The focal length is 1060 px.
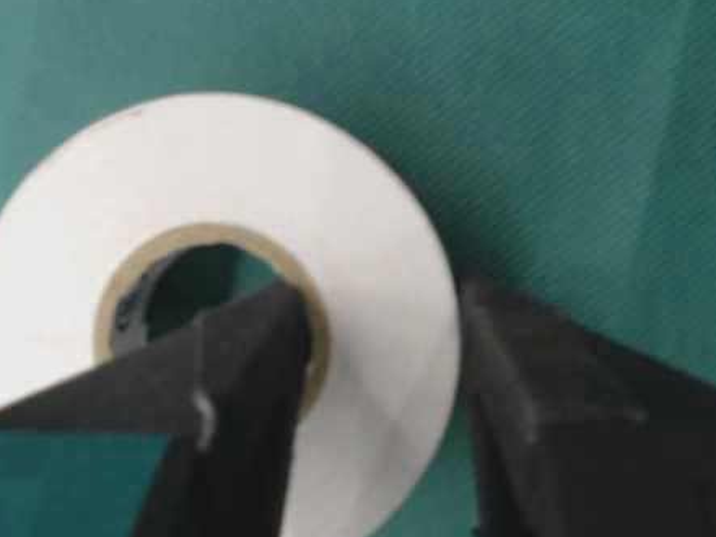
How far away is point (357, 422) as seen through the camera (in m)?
0.14

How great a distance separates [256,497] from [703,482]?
0.05 metres

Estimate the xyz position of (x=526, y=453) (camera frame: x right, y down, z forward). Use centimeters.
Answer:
(1.6, 1.7, 9.9)

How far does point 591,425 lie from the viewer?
9.0cm

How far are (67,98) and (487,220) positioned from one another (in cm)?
7.4

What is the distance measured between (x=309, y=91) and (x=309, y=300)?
0.165 feet

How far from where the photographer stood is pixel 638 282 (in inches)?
6.88

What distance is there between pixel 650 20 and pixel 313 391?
3.34 inches

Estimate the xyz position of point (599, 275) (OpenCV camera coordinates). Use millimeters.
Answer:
(40, 1, 175)

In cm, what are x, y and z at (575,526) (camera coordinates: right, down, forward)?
(1.6, 1.9, 7.8)

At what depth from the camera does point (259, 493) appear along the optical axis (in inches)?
4.58

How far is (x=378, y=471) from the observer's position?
0.14 m

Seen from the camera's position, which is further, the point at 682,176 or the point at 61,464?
the point at 682,176

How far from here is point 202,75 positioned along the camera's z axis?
180mm

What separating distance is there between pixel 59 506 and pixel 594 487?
4.0 centimetres

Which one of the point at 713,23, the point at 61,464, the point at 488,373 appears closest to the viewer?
the point at 61,464

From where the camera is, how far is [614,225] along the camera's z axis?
0.17m

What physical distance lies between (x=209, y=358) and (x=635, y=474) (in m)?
0.05

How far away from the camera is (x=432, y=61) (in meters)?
0.18

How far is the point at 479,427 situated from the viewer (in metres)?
0.13

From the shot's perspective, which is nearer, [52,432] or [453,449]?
[52,432]

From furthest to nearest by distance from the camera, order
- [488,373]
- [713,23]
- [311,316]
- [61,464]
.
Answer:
[713,23] → [311,316] → [488,373] → [61,464]

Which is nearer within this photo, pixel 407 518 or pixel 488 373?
pixel 488 373
